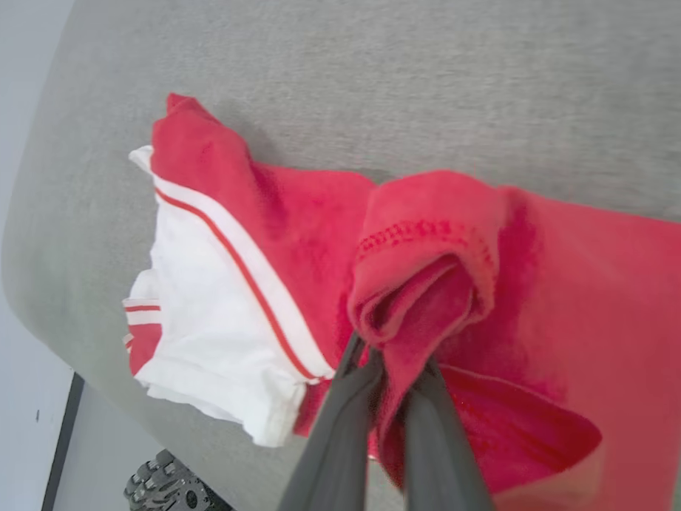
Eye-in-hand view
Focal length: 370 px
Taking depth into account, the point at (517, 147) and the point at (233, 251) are 5 in apart.
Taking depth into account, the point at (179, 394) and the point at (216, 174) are 5 in apart.
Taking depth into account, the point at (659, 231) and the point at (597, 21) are 4 in apart.
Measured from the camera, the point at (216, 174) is 7 in away.
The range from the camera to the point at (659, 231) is 4 in.
